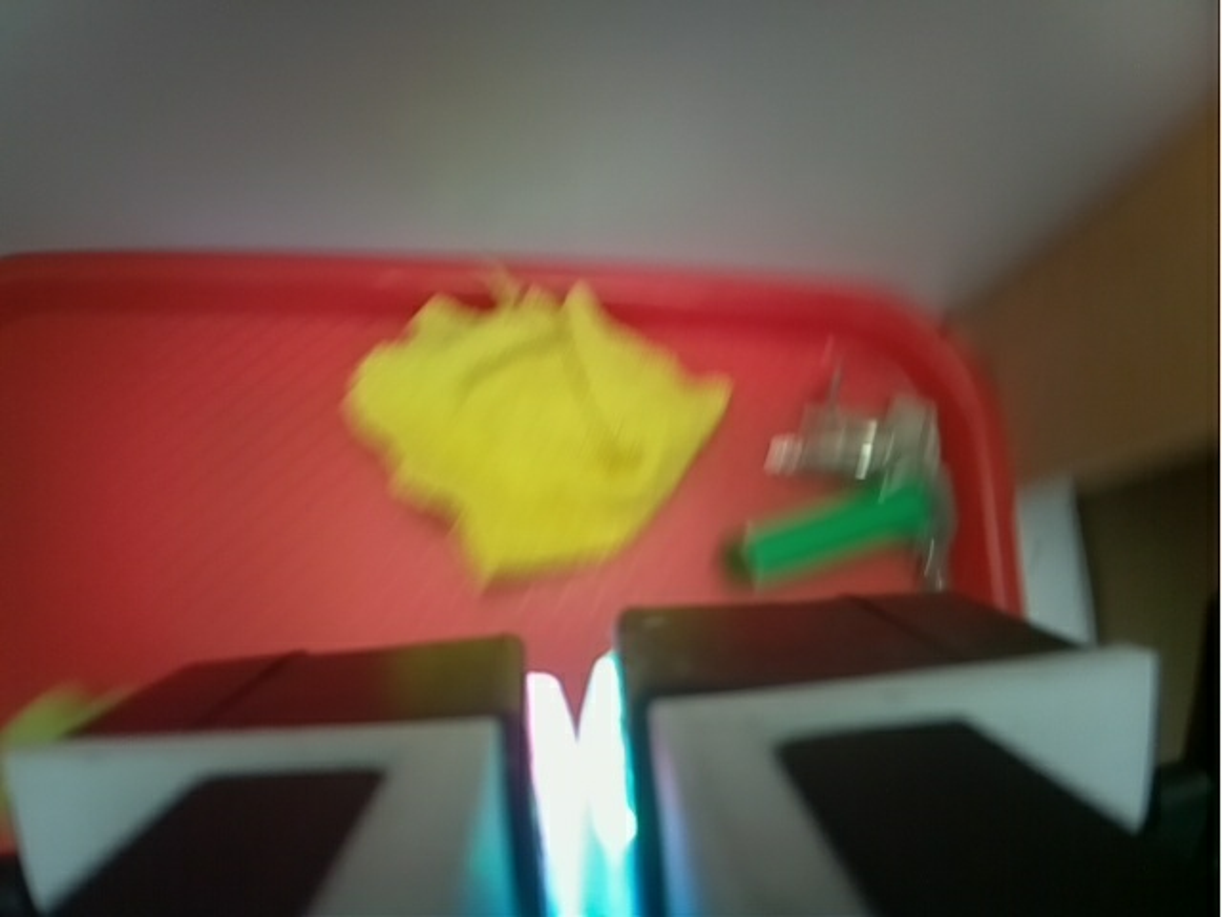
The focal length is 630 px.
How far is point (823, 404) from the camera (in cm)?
25.6
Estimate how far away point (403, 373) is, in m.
0.243
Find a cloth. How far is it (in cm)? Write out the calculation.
Pixel: (537, 423)
Edges: (427, 303), (646, 522)
Apparent size = sqrt((646 - 427)^2 + (522 - 303)^2) = 310 px
Physical size: about 12.4 cm
Depth = focal length * physical size / apparent size = 630 * 12.4 / 310 = 25.2 cm
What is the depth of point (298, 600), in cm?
22.9
